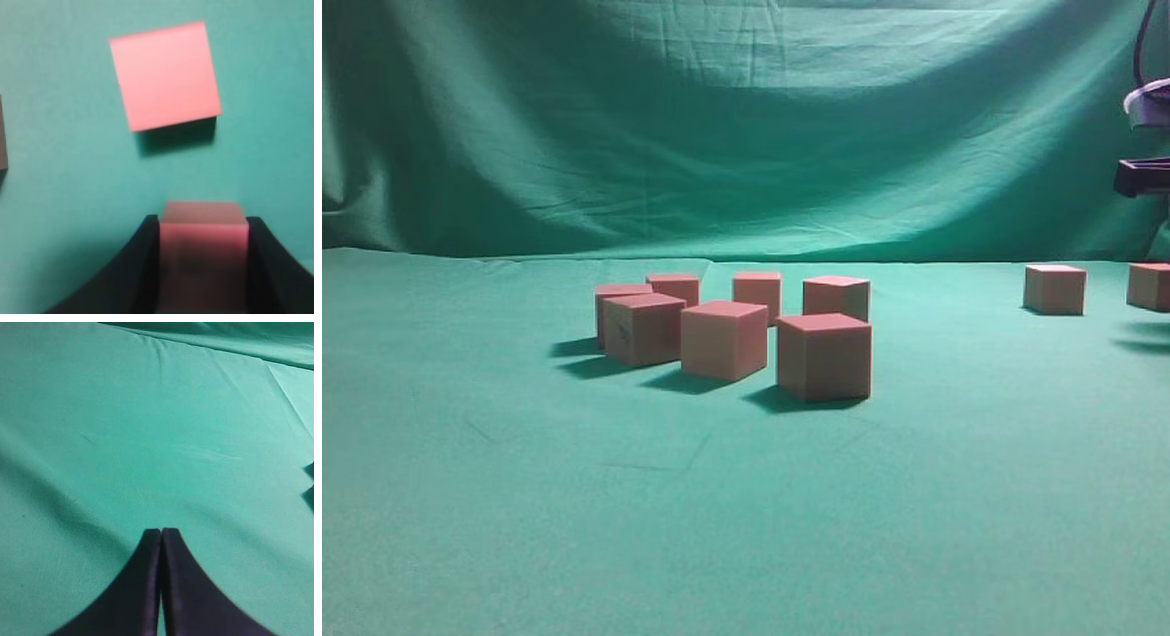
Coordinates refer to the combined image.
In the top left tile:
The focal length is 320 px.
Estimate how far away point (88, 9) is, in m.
0.125
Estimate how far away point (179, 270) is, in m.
0.104
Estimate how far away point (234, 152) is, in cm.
13.0
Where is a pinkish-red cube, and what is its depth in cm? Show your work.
Position in the image: (203, 255)
Opposite edges: (160, 256), (246, 258)
Size in pixels = √((246 − 160)² + (258 − 256)²) = 86 px
Real size ≈ 2.8 cm
Depth = focal length × real size / size in pixels = 320 × 2.8 / 86 = 10.4 cm
